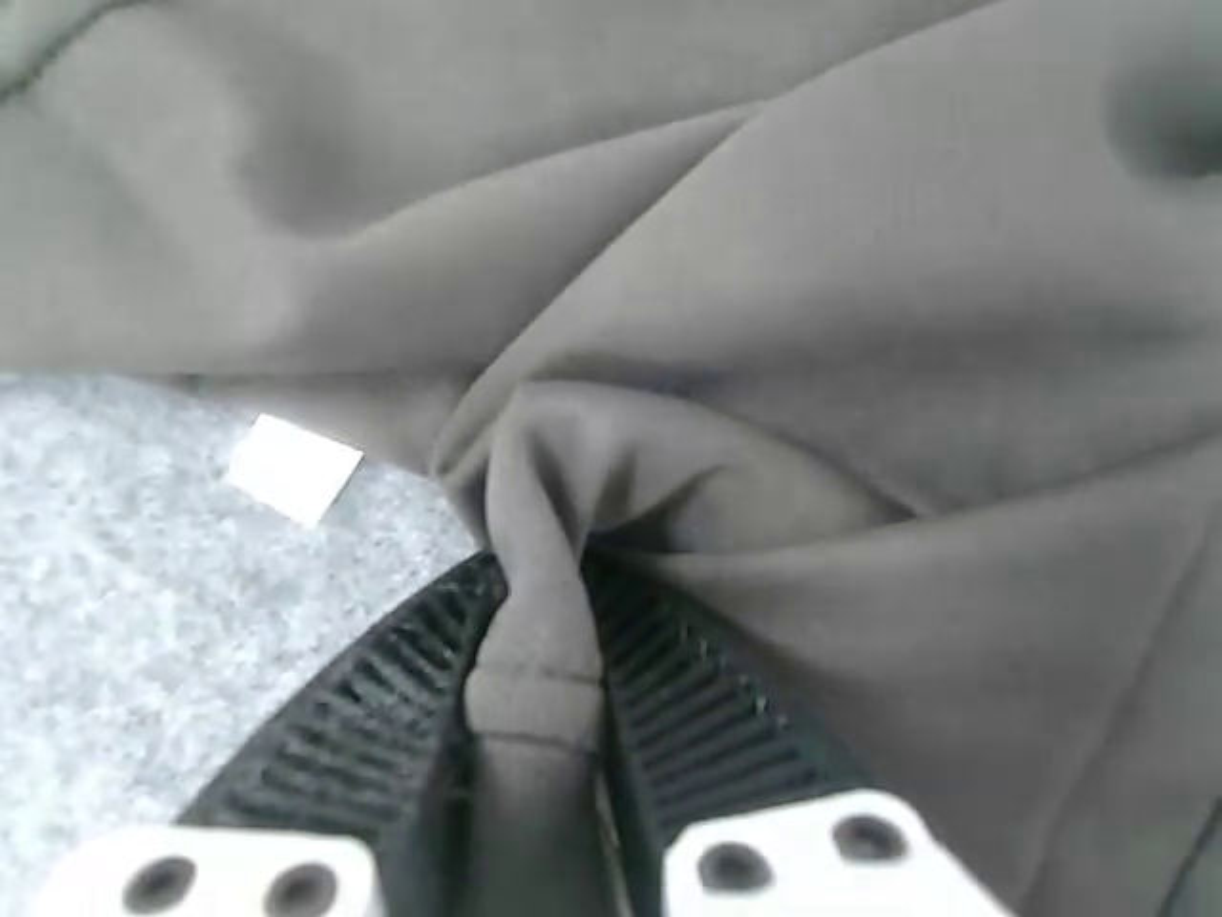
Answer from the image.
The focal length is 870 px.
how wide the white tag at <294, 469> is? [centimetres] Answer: It's about 1.5 centimetres across.
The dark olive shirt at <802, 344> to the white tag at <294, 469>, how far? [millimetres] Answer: Looks like 73 millimetres.
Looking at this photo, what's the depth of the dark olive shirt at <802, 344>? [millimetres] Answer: 119 millimetres or so.
